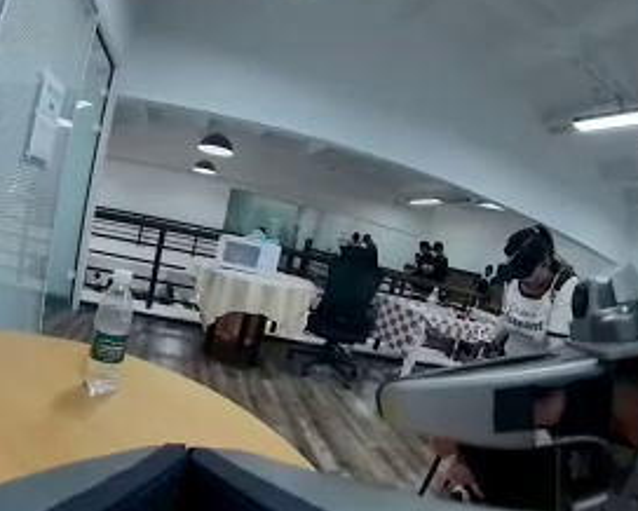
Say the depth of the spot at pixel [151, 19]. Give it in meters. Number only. 2.77
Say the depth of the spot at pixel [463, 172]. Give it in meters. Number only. 4.28
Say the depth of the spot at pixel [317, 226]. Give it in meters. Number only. 5.22
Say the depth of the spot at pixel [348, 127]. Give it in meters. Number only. 3.63
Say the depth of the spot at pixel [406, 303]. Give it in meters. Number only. 3.29
